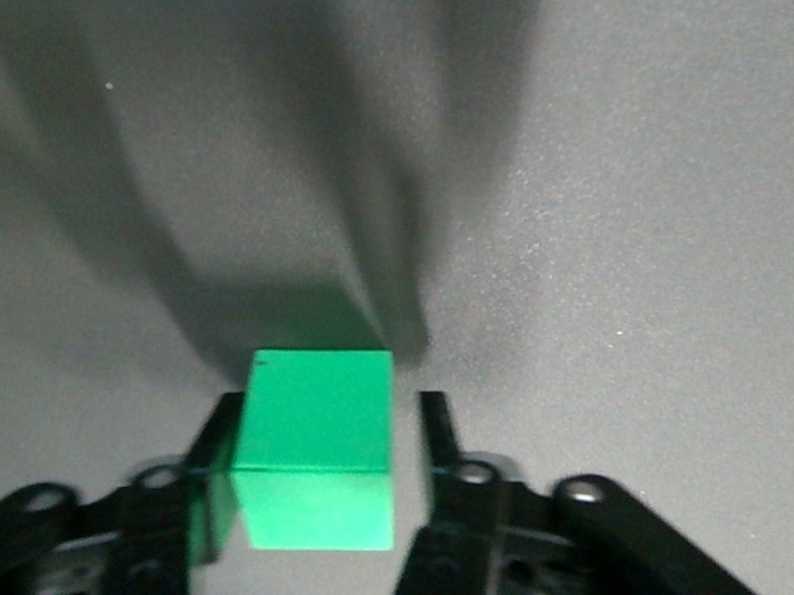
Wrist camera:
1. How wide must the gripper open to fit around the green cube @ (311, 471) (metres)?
Just about 0.033m.
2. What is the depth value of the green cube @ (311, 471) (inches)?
Estimated at 4.9in.
